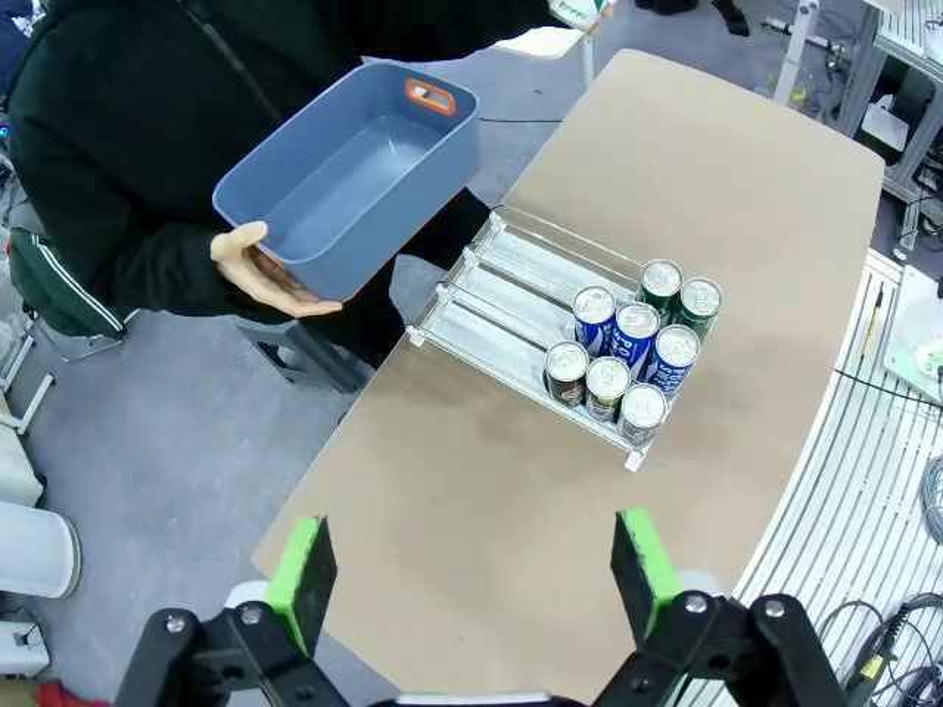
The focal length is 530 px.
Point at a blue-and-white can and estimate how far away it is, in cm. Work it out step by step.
Pixel: (637, 317)
Opposite edges: (626, 361), (643, 302)
Size in the image = √((643 - 626)² + (361 - 302)²) = 61 px
True size ≈ 7.4 cm
Depth = focal length × true size / size in the image = 530 × 7.4 / 61 = 64.3 cm
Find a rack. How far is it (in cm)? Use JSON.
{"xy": [498, 310], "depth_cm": 78.0}
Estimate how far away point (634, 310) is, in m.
0.60
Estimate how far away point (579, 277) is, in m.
0.77
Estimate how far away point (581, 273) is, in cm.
77.7
